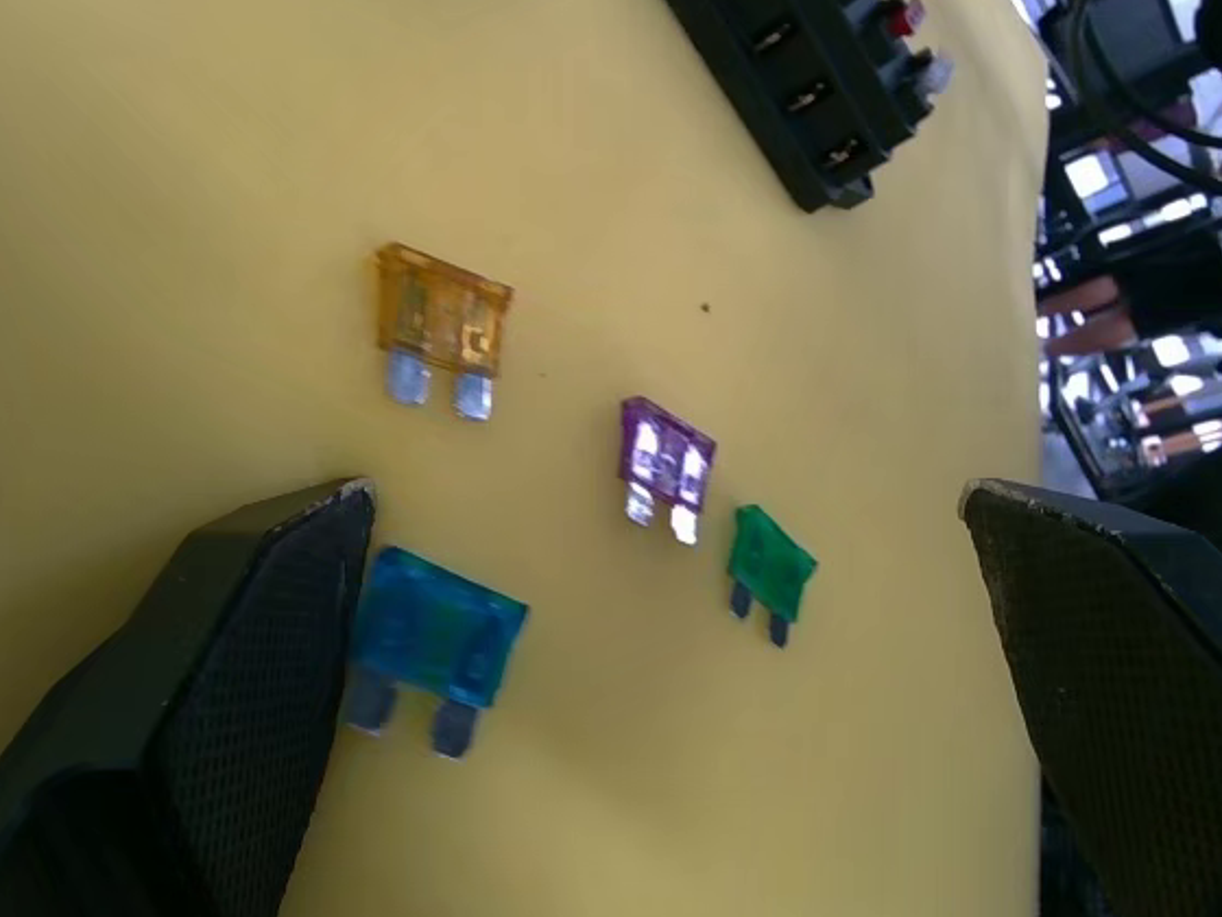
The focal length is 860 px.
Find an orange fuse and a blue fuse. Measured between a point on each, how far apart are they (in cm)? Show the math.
Orange fuse: at (437, 326), depth ~ 10.8 cm
Blue fuse: at (433, 647), depth ~ 9.6 cm
Offset in the image plane ~ 3.8 cm
Depth offset = 10.8 - 9.6 = 1.2 cm
Distance = sqrt(offset in the image plane**2 + depth offset**2) = sqrt(3.8**2 + 1.2**2) = 4.0 cm
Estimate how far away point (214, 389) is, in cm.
8.8
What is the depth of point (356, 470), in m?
0.097
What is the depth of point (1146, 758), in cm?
6.8
